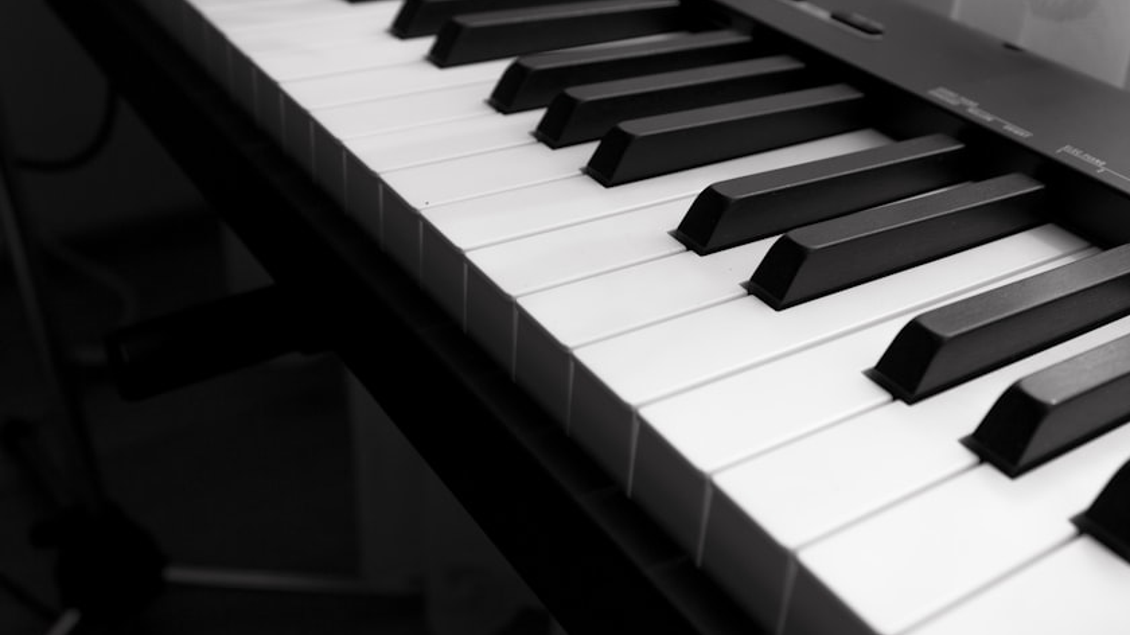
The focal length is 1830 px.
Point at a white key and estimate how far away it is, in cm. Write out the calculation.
Pixel: (764, 335)
Edge pixels: (575, 404), (1067, 234)
Size in the image = √((1067 − 575)² + (404 − 234)²) = 521 px
Physical size ≈ 11.3 cm
Depth = focal length × physical size ÷ size in the image = 1830 × 11.3 ÷ 521 = 39.7 cm
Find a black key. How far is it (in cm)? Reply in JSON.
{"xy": [1122, 381], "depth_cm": 37.7}
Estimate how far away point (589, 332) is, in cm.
39.7
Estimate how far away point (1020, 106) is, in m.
0.492
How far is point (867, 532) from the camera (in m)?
0.345
